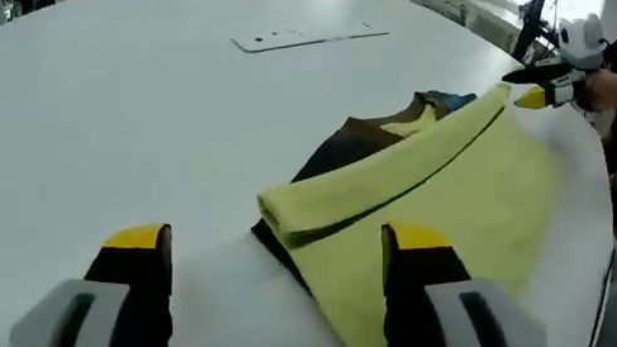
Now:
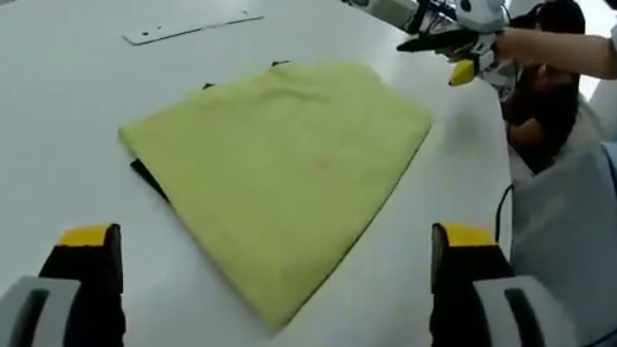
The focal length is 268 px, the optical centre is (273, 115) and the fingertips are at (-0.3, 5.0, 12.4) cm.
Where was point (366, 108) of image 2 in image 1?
[512, 157]
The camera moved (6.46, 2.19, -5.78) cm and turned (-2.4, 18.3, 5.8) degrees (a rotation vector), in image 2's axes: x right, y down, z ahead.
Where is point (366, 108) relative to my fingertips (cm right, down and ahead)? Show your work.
Same point in image 1: (512, 157)
Lens distortion: too large to triangulate
Depth ≈ 33.7 cm
Right of the camera ≈ 12.3 cm
Down from the camera ≈ -0.9 cm
From the fingertips = (right, down, depth) - fingertips = (12.3, -0.9, 33.7) - (-0.3, 5.0, 12.4) = (12.6, -5.9, 21.3) cm
Between the fingers? no
